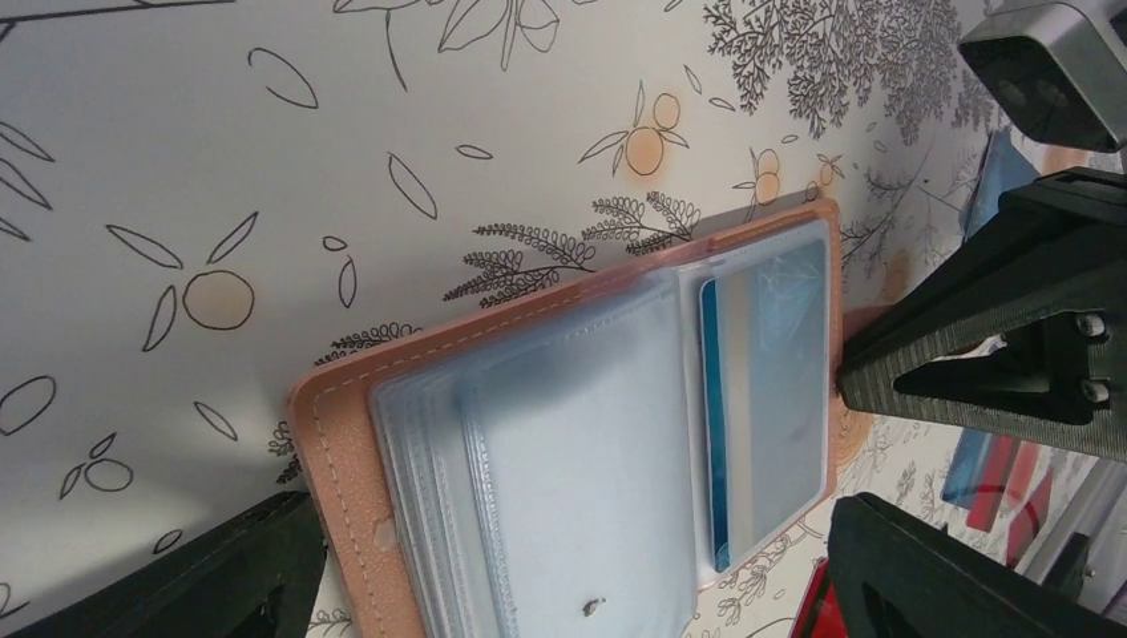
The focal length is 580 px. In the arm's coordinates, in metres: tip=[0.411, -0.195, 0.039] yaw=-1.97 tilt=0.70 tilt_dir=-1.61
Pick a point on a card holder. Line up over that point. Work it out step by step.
Card holder: at (507, 451)
Spot straight below the gripper: (525, 488)
Offset right in the image ~ -0.003 m
Offset up in the image ~ 0.008 m
Image right, in the arm's axes = (cos(yaw), sin(yaw)) = (cos(-1.97), sin(-1.97)) = (-0.389, -0.921)
Image up, in the arm's axes = (-sin(yaw), cos(yaw)) = (0.921, -0.389)
Move = offset right * image right + offset up * image up = -0.003 * (-0.389, -0.921) + 0.008 * (0.921, -0.389) = (0.009, 0.000) m
Goal = tip + move = (0.411, -0.195) + (0.009, 0.000) = (0.420, -0.195) m
Distance to move = sqrt(0.009**2 + 0.000**2) = 0.009 m
Lined up before moving (within 0.02 m)? 0.009 < 0.02, so yes
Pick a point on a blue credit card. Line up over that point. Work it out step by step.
Blue credit card: at (764, 322)
Spot straight below the gripper: (525, 488)
Offset right in the image ~ 0.079 m
Offset up in the image ~ 0.019 m
Image right, in the arm's axes = (cos(yaw), sin(yaw)) = (cos(-1.97), sin(-1.97)) = (-0.389, -0.921)
Image up, in the arm's axes = (-sin(yaw), cos(yaw)) = (0.921, -0.389)
Move = offset right * image right + offset up * image up = 0.079 * (-0.389, -0.921) + 0.019 * (0.921, -0.389) = (-0.013, -0.080) m
Goal = tip + move = (0.411, -0.195) + (-0.013, -0.080) = (0.398, -0.275) m
Distance to move = sqrt((-0.013)**2 + (-0.080)**2) = 0.081 m
Lined up before moving (within 0.02 m)? 0.081 >= 0.02, so no
